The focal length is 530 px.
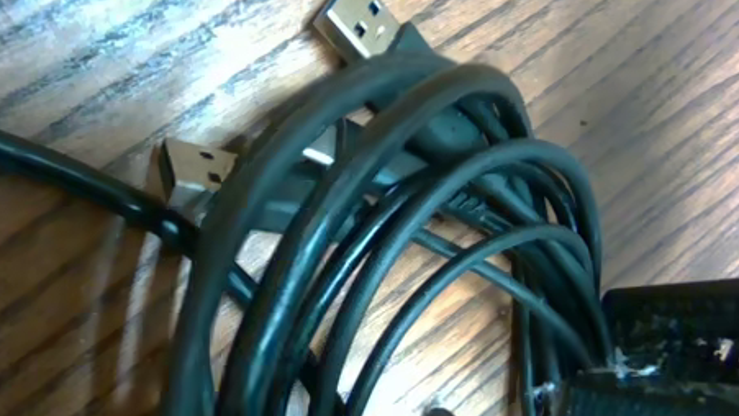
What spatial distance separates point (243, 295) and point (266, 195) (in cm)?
2.2

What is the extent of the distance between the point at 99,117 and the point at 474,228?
73mm

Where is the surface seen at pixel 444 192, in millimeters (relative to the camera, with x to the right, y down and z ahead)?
(12, -2, 89)

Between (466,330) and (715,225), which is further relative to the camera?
(715,225)

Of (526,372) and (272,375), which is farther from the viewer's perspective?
(526,372)

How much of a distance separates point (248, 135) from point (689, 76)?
5.20 inches

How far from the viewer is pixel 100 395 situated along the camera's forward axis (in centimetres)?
8.2

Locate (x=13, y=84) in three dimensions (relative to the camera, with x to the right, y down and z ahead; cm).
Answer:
(-5.0, -1.7, 7.1)

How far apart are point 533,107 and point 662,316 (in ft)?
0.187

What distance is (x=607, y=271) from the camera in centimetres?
15.1

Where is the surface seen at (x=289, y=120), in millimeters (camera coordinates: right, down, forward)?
(-12, -13, 80)

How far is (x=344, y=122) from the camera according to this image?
9.4 centimetres

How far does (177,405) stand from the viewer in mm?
68

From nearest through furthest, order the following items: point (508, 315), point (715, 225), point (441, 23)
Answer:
point (441, 23) < point (508, 315) < point (715, 225)

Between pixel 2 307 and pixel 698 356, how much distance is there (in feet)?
0.467

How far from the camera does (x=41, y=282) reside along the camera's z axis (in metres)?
0.076

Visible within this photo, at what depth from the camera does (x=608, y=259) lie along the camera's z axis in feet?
0.494

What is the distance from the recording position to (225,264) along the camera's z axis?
0.232ft

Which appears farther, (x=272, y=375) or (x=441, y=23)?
(x=441, y=23)

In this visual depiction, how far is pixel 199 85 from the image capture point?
0.085 metres

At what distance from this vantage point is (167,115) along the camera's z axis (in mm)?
83

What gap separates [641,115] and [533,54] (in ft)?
0.147

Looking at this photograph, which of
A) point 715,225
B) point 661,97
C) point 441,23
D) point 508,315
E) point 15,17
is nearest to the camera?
point 15,17
